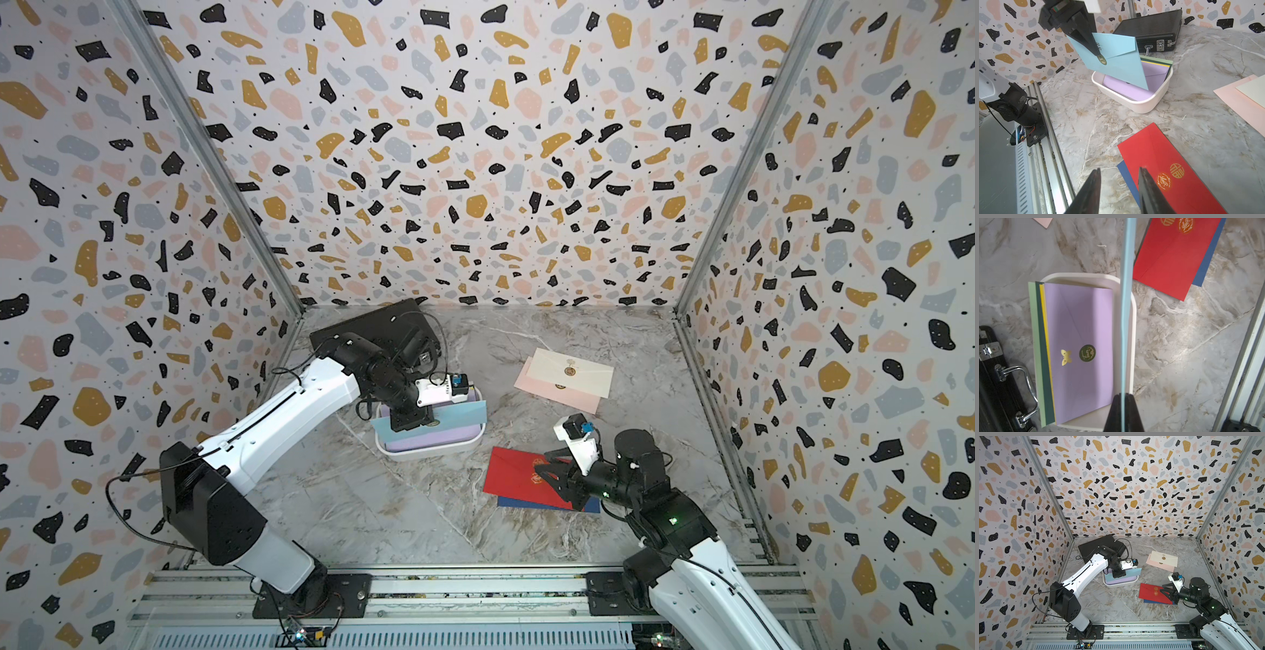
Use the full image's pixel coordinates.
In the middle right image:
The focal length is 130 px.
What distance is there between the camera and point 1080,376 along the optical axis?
218 millimetres

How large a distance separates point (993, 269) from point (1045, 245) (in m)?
0.119

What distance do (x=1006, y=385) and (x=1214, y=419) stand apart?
0.449 meters

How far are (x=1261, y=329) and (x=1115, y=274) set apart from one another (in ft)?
0.990

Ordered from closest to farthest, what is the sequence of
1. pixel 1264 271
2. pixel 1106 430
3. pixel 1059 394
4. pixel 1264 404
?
pixel 1106 430, pixel 1059 394, pixel 1264 271, pixel 1264 404

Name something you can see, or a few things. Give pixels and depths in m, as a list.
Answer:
- yellow envelope (1047, 349): 0.199 m
- light green envelope (1036, 349): 0.200 m
- lilac envelope (1080, 329): 0.211 m

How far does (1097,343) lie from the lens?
0.750 ft

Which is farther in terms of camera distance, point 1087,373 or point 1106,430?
point 1087,373

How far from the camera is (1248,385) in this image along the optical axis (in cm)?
25.5

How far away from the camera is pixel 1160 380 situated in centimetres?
26.6

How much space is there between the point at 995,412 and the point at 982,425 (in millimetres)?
29

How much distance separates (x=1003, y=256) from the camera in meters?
0.259

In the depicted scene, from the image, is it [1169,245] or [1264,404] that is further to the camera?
[1264,404]

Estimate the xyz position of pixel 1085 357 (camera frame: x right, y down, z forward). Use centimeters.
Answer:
(-6.3, 5.5, 22.0)

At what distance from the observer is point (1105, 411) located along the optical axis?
0.810 feet

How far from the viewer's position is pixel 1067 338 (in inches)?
8.04

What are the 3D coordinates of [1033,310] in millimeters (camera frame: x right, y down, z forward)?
(-130, -20, 191)

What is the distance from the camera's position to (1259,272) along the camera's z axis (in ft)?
0.756
